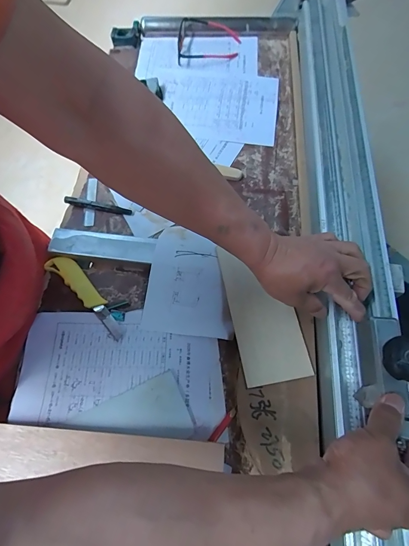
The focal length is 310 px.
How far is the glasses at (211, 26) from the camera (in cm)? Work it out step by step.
Edge pixels: (177, 41), (241, 41)
Actual span parallel to the image plane ≈ 15.4 cm
Span in pixels = 241 − 177 = 64 px
Distance from the camera = focal length × actual span / span in pixels = 310 × 15.4 / 64 = 74.6 cm
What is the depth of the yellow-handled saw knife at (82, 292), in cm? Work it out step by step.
Edge pixels: (48, 259), (123, 334)
Actual span parallel to the image plane ≈ 18.1 cm
Span in pixels = √((123 − 48)² + (334 − 259)²) = 106 px
Distance from the camera = focal length × actual span / span in pixels = 310 × 18.1 / 106 = 52.9 cm
